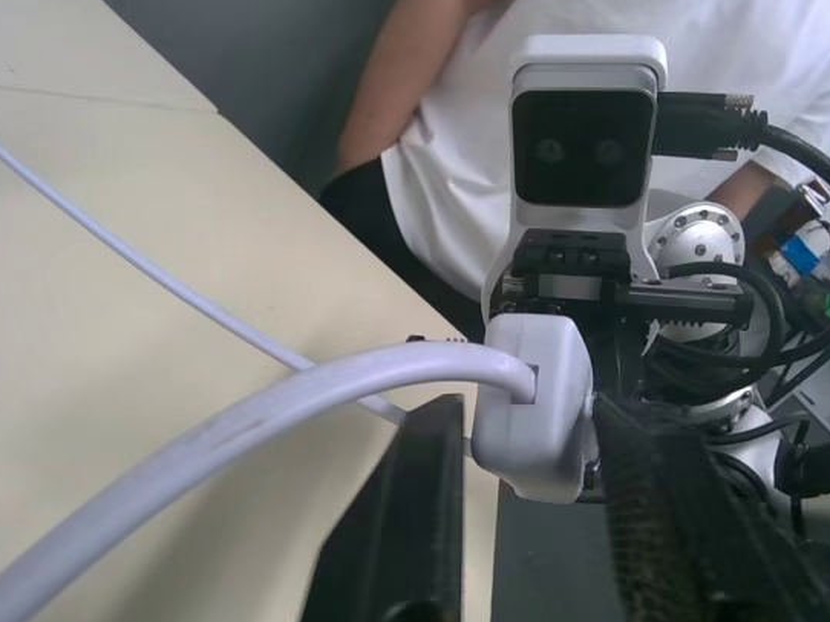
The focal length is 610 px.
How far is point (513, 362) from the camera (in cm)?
9.4
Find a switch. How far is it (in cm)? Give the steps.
Location: (538, 403)
Endpoints: (526, 497), (551, 316)
Span in the image = sqrt((551 - 526)^2 + (497 - 316)^2) = 183 px
Actual span ≈ 3.2 cm
Distance = focal length * actual span / span in the image = 610 * 3.2 / 183 = 10.7 cm
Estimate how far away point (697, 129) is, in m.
0.18
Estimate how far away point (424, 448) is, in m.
0.08
